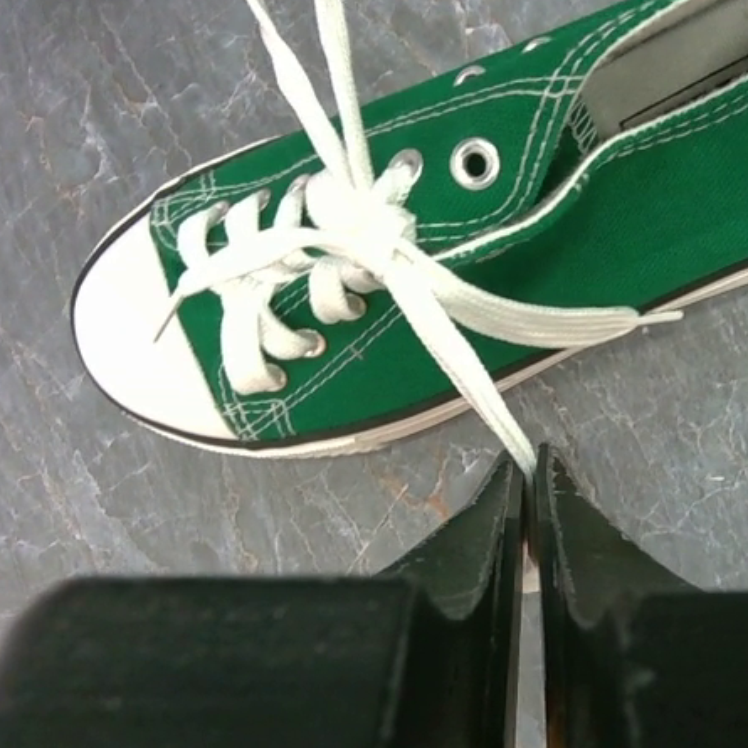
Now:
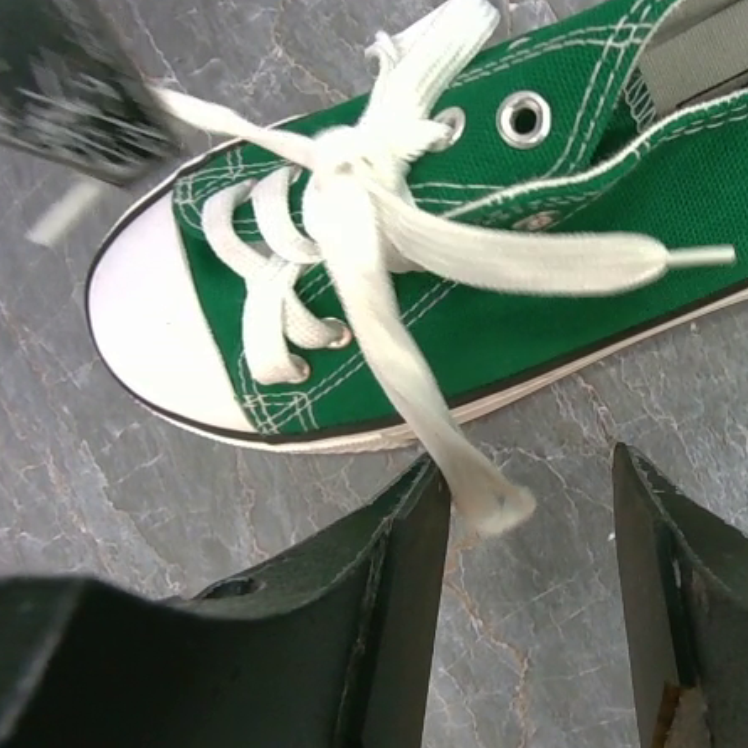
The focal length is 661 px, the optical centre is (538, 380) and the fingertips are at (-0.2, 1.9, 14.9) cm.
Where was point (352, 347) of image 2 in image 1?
[326, 355]
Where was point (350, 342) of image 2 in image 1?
[324, 351]
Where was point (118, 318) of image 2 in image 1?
[103, 333]
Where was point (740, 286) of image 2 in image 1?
[680, 292]
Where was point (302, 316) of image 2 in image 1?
[278, 330]
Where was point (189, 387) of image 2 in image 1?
[172, 398]
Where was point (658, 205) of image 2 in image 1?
[601, 220]
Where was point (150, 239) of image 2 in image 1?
[131, 259]
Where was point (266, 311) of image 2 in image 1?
[243, 327]
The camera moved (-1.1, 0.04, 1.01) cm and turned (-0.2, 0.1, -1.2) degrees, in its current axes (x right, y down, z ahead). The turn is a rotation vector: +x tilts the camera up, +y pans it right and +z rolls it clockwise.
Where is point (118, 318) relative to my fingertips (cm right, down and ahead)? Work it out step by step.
In image 1: (103, 333)
Lens distortion: small
With the camera's turn undone = (103, 333) rotated by (0.2, -0.1, 1.2) degrees = (102, 321)
Shift in x = 102 - 118 = -16 px
Pixels from centre = 102 - 538 = -436 px
Depth = (focal length * move right - pixels from centre * move ahead) / shift = (661 * (-1.1) - (-436) * 1.01) / (-16) = (-727.1 - (-440.36)) / (-16) = -286.74 / (-16) = 17.9 cm
Right of the camera = (x - centre x) * depth / focal length = (118 - 538) * 17.9 / 661 = -11.4 cm
Down from the camera = (y - centre y) * depth / focal length = (318 - 380) * 17.9 / 661 = -1.7 cm
From the fingertips = (right, down, depth) - fingertips = (-11.4, -1.7, 17.9) - (-0.2, 1.9, 14.9) = (-11.2, -3.6, 3.0) cm
Between the fingers? no
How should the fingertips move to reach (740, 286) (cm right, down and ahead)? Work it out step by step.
In image 1: (680, 292)
Lens distortion: small
With the camera's turn undone = (680, 292) rotated by (0.2, -0.1, 1.2) degrees = (681, 293)
Shift in x = 681 - 740 = -59 px
Pixels from centre = 681 - 538 = 143 px
Depth = (focal length * move right - pixels from centre * move ahead) / shift = (661 * (-1.1) - 143 * 1.01) / (-59) = (-727.1 - 144.43) / (-59) = -871.53 / (-59) = 14.8 cm
Right of the camera = (x - centre x) * depth / focal length = (740 - 538) * 14.8 / 661 = 4.5 cm
Down from the camera = (y - centre y) * depth / focal length = (286 - 380) * 14.8 / 661 = -2.1 cm
From the fingertips = (right, down, depth) - fingertips = (4.5, -2.1, 14.8) - (-0.2, 1.9, 14.9) = (4.7, -4.0, -0.1) cm
Between the fingers? no
